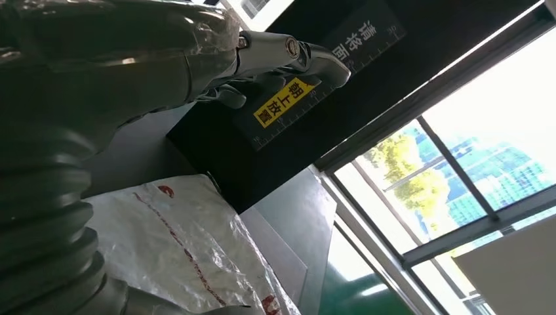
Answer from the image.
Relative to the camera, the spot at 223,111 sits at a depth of 34 cm.
